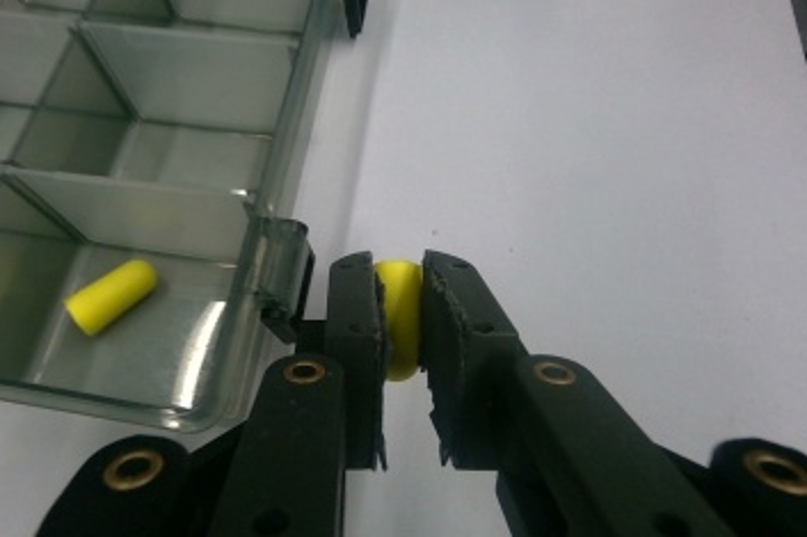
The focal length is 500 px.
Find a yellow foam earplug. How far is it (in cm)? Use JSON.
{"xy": [110, 295], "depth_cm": 13.9}
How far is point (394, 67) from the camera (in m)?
0.186
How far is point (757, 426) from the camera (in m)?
0.138
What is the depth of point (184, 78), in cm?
15.3
